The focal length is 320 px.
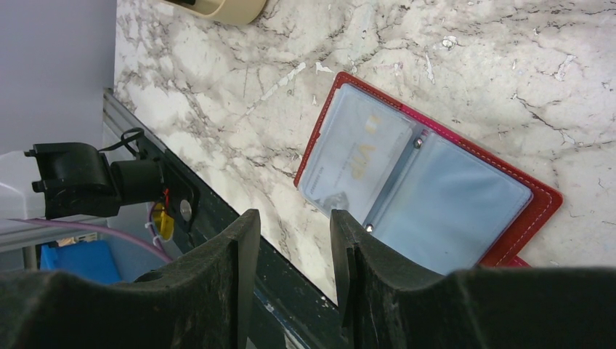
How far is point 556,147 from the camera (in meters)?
0.15

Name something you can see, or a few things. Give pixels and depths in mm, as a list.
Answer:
- card holder [541,200]: 157 mm

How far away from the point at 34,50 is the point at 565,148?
723 mm

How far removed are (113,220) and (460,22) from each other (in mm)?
735

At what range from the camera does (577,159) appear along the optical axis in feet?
0.49

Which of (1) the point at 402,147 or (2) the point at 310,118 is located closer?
(1) the point at 402,147

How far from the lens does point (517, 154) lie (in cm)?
16.6

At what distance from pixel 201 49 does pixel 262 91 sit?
0.12m

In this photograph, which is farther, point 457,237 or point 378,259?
point 457,237

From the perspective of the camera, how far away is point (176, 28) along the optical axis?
40.0 centimetres

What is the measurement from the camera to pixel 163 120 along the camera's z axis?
0.46 metres

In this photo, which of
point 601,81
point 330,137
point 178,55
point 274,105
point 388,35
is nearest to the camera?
point 601,81

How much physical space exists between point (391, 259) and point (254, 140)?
25.1cm

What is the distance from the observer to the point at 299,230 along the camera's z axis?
11.31 inches

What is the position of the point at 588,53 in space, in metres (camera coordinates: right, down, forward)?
(0.128, -0.057, 0.143)

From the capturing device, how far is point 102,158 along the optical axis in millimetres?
403

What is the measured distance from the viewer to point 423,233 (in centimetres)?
19.6

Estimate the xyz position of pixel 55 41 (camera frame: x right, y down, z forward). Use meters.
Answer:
(-0.438, -0.231, 0.534)
